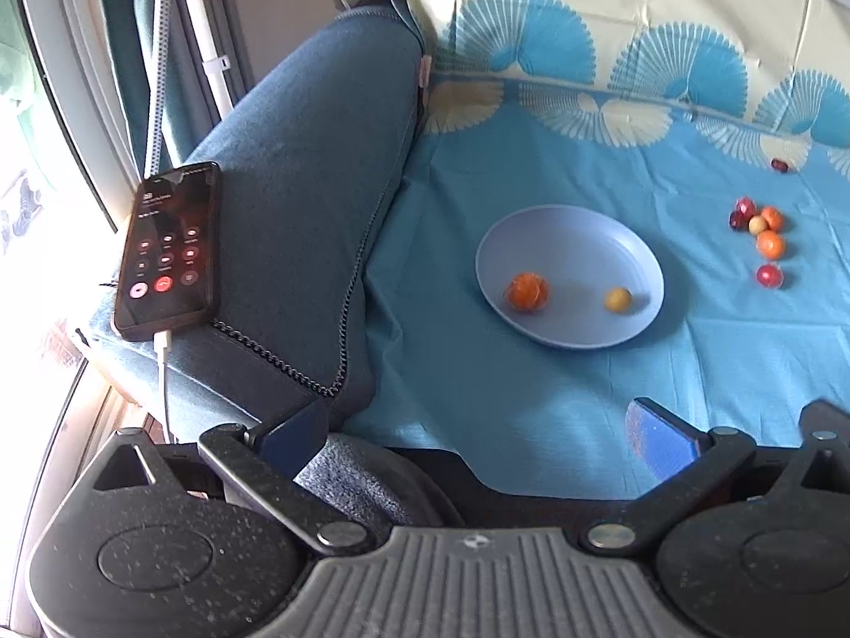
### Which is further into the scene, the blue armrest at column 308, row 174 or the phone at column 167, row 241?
The blue armrest, it's more distant.

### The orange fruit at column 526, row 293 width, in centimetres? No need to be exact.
Just about 4 centimetres.

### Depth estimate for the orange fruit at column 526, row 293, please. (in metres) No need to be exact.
Estimated at 0.44 metres.

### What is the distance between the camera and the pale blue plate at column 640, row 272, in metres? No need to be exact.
It's 0.48 metres away.

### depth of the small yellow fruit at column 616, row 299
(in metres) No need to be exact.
Approximately 0.45 metres.

